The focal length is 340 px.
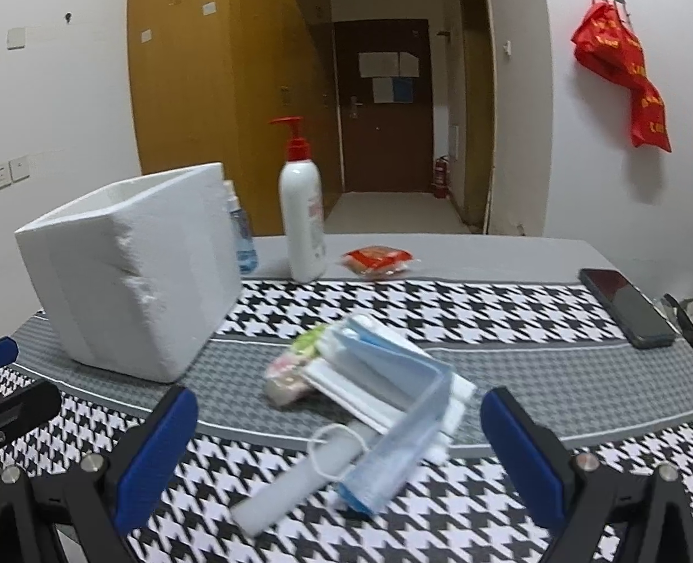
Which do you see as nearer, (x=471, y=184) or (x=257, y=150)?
(x=257, y=150)

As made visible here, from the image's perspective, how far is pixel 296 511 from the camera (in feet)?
0.55

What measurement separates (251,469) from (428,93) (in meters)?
3.84

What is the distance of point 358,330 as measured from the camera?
22.9 centimetres

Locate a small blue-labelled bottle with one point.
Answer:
(240, 235)

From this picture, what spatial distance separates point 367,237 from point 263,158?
1.28 m

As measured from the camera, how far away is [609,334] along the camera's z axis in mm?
283

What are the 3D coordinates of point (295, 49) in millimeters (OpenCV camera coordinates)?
(-335, -1582, 1920)

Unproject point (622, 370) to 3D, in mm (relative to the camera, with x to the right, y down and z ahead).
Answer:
(259, 81, 234)

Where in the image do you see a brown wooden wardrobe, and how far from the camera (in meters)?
(226, 78), 1.203 meters

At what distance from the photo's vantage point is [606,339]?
277 millimetres

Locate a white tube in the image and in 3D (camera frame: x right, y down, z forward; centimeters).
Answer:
(299, 480), at (-2.8, 11.9, 17.8)

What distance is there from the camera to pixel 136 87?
123.1 centimetres

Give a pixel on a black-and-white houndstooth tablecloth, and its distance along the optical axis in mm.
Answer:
[477, 313], 340 mm

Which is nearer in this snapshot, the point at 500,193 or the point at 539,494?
the point at 539,494

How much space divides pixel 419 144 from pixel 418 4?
1.67 metres

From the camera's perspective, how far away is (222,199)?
1.127 ft

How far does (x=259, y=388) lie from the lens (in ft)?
0.87

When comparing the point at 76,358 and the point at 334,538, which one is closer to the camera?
the point at 334,538

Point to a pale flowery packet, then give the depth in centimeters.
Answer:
[290, 377], 24.0 centimeters

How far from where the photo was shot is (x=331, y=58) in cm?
304.2

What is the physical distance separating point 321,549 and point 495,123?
6.914ft
